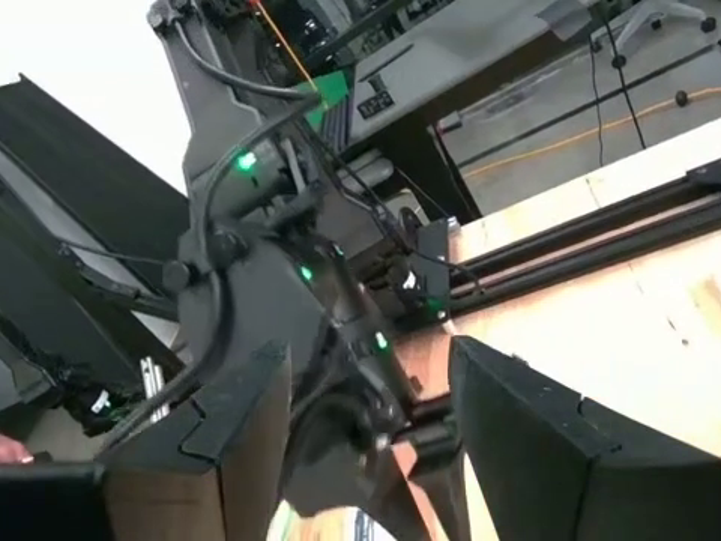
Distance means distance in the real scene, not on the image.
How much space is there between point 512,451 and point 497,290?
0.486m

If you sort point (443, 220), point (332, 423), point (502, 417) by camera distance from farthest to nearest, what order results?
point (443, 220), point (332, 423), point (502, 417)

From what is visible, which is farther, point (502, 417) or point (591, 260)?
point (591, 260)

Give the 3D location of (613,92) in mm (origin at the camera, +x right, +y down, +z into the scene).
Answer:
(1438, -1015, 2834)

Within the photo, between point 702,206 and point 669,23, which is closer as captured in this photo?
point 702,206

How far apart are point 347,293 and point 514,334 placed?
0.282 meters

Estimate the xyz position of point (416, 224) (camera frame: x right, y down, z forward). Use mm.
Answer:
(83, -68, 730)

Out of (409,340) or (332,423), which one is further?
(409,340)

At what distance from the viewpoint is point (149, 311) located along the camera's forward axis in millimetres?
627

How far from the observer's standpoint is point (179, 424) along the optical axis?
6.5 cm

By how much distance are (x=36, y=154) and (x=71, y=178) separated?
207mm

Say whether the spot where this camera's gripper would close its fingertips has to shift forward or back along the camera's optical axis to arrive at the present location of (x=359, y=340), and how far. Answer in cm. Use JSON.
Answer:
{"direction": "forward", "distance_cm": 16.0}

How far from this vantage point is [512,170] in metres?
2.782

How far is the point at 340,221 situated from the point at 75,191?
8.757ft

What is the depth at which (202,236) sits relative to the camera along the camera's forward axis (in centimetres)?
22.6

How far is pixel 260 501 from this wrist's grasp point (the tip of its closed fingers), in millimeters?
43

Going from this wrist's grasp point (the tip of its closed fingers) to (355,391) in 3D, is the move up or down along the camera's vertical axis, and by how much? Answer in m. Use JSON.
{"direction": "down", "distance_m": 0.040}

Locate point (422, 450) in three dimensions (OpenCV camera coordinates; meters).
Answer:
(0.034, 0.099, 0.270)

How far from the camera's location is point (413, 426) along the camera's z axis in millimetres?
278

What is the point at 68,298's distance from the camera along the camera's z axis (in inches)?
24.09

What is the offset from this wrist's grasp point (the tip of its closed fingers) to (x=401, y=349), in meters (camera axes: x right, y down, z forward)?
(0.044, 0.075, 0.470)

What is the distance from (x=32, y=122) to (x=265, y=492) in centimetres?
329.2

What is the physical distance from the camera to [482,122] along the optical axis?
139.17 inches

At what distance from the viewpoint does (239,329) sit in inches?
8.60

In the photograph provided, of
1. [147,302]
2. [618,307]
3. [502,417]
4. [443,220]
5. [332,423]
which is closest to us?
[502,417]

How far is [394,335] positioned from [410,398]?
1.010ft

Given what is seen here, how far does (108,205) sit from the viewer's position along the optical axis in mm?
2786
